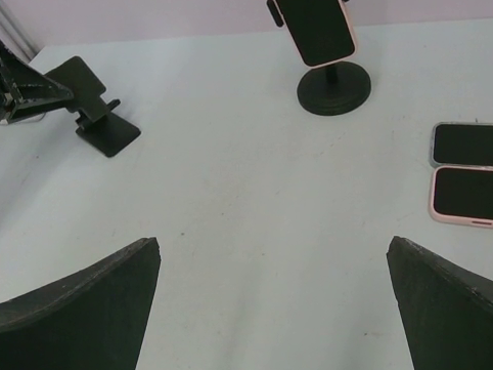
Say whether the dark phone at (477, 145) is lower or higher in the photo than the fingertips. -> Higher.
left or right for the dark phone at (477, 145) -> Right.
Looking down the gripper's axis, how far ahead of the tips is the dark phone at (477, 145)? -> 27 centimetres.
